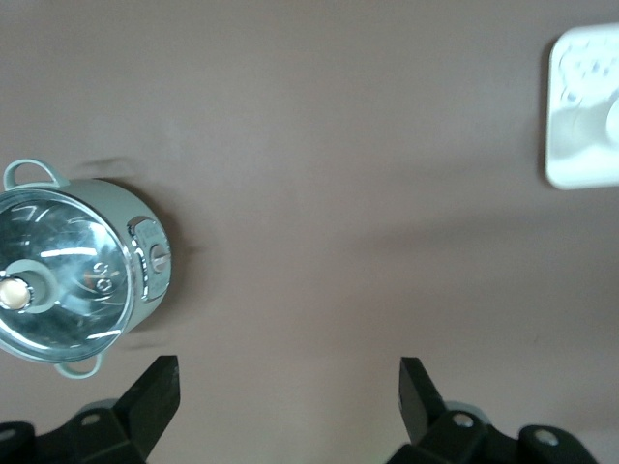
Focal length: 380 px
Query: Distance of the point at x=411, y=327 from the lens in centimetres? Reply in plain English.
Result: Approximately 63.0 centimetres.
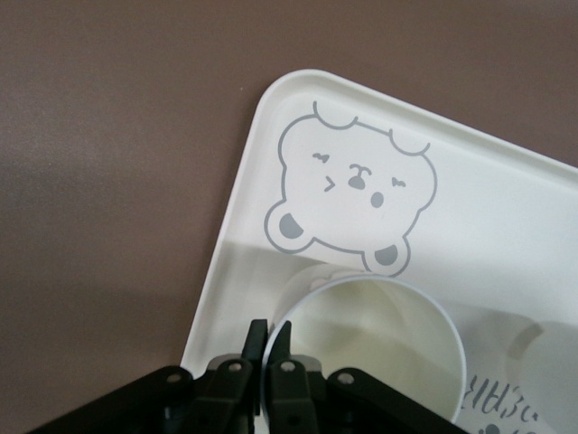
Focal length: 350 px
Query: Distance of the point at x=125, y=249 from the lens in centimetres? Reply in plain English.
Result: Approximately 19.3 centimetres.
